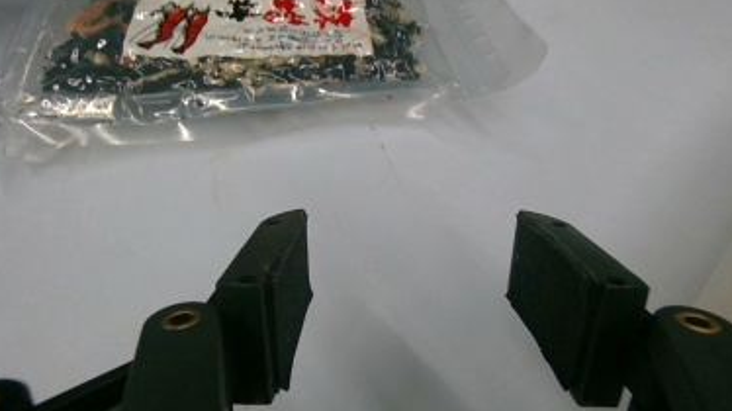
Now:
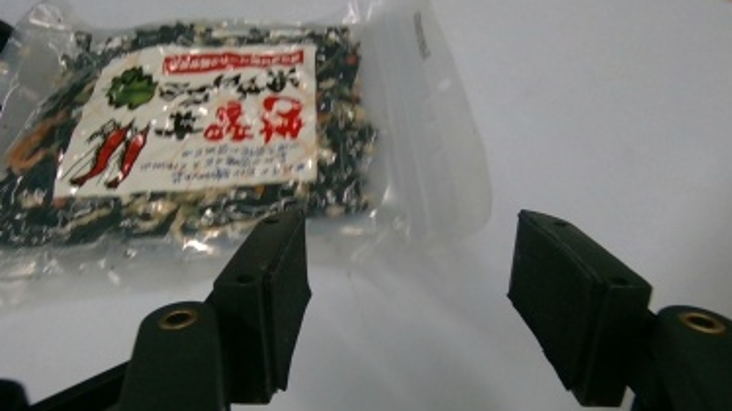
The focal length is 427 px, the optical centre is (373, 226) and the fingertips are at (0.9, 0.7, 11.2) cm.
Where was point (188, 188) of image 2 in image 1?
[253, 57]
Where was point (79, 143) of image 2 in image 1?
[142, 17]
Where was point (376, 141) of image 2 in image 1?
[421, 33]
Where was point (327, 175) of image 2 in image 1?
[382, 53]
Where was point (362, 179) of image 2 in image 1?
[411, 58]
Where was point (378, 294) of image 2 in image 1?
[430, 142]
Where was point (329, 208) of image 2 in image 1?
[387, 75]
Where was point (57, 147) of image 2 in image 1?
[121, 18]
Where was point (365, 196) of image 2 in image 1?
[416, 70]
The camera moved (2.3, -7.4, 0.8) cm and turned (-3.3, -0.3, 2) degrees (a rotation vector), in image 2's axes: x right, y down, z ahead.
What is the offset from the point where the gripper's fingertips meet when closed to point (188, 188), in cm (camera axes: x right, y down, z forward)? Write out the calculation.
In image 1: (253, 57)
Lens distortion: small
Without the rotation = (253, 57) rotated by (3.3, 0.3, -2) degrees = (246, 33)
Parallax in y = 33 - 188 = -155 px
Pixels from centre = 33 - 226 = -193 px
Depth = (focal length × move down - pixels from centre × move ahead) / parallax = (427 × (-7.4) - (-193) × 0.8) / (-155) = (-3159.8 - (-154.4)) / (-155) = -3005.4 / (-155) = 19.4 cm
Right of the camera = (x - centre x) × depth / focal length = (188 - 373) × 19.4 / 427 = -8.4 cm
Down from the camera = (y - centre y) × depth / focal length = (188 - 226) × 19.4 / 427 = -1.7 cm
Offset = (right, down, depth) - fingertips = (-8.4, -1.7, 19.4) - (0.9, 0.7, 11.2) = (-9.3, -2.4, 8.2) cm
Between the fingers? no
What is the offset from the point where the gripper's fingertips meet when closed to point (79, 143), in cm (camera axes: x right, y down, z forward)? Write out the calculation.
In image 1: (142, 17)
Lens distortion: small
Without the rotation = (142, 17) rotated by (3.3, 0.3, -2) degrees = (130, -5)
Parallax in y = -5 - 143 = -148 px
Pixels from centre = -5 - 226 = -231 px
Depth = (focal length × move down - pixels from centre × move ahead) / parallax = (427 × (-7.4) - (-231) × 0.8) / (-148) = (-3159.8 - (-184.8)) / (-148) = -2975 / (-148) = 20.1 cm
Right of the camera ≈ -14.0 cm
Down from the camera ≈ -3.9 cm
Offset = (right, down, depth) - fingertips = (-14.0, -3.9, 20.1) - (0.9, 0.7, 11.2) = (-14.9, -4.6, 8.9) cm
Between the fingers? no
